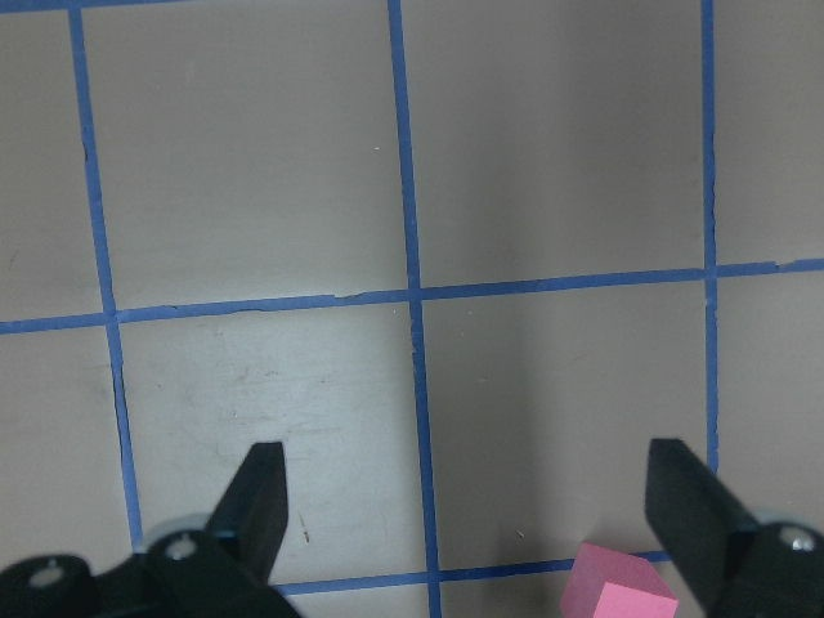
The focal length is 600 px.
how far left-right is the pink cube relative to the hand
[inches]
4.9 to the right
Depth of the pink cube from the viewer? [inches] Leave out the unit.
17.4
